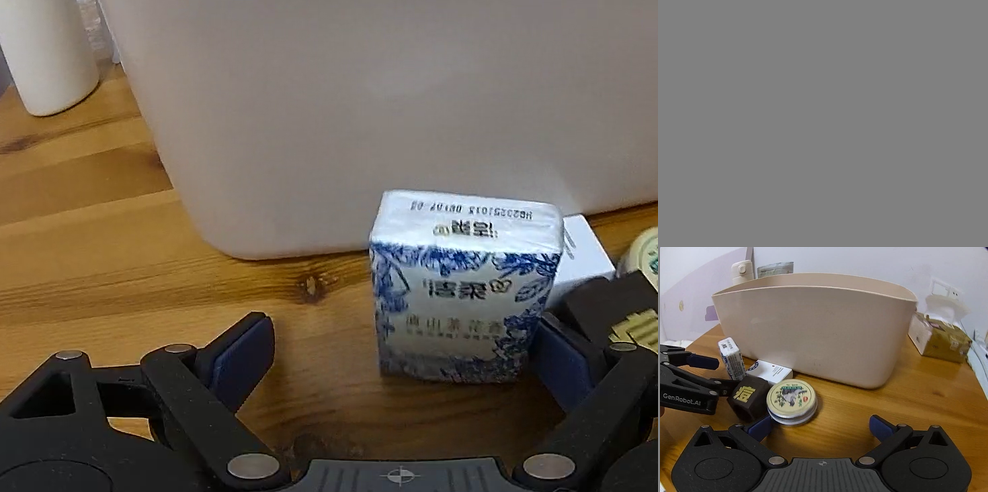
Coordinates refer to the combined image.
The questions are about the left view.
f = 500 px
Can I get the width of the blue-and-white tissue pack near (462, 292)?
44 millimetres
What distance separates the blue-and-white tissue pack near (462, 292) from the camera?
119 millimetres
Which object lies further away from the lens, the wooden worktop near (68, 259) or the dark brown cube near (633, 319)?
the wooden worktop
